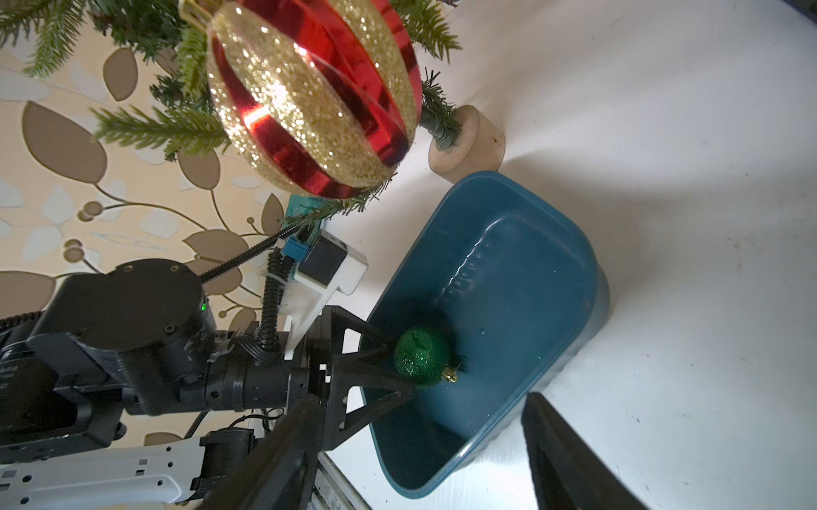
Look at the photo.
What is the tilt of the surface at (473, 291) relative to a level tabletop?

2°

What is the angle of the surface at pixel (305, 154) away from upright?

15°

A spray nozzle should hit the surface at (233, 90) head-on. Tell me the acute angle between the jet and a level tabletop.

44°

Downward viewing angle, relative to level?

37°

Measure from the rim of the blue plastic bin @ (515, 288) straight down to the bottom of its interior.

2.3 inches

